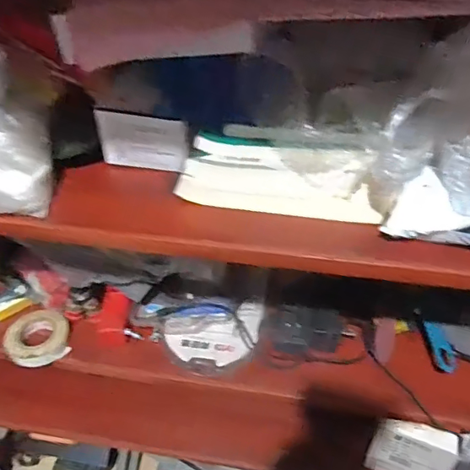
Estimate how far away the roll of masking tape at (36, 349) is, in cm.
64.1
